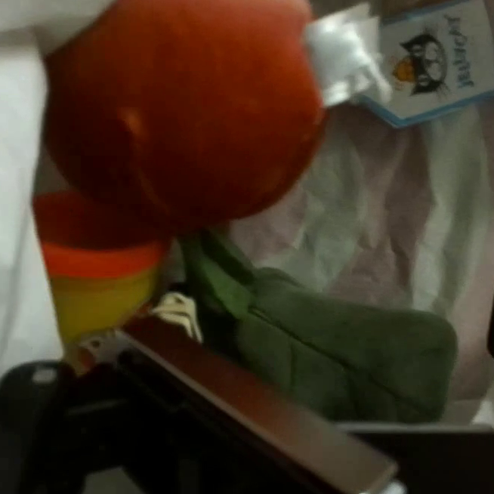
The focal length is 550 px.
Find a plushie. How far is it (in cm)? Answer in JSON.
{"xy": [186, 111], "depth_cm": 12.1}
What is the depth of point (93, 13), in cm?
11.8
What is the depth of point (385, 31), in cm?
17.6
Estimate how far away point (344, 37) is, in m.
0.123
